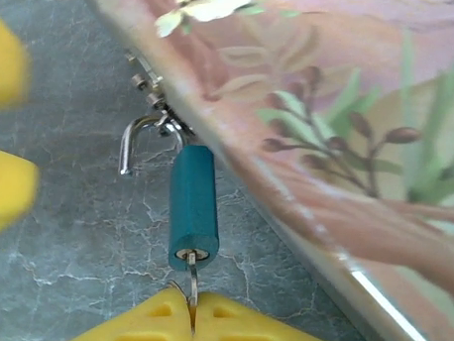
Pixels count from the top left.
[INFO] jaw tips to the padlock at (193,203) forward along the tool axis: 14 millimeters
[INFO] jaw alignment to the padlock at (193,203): 1 millimeter left, 22 millimeters up
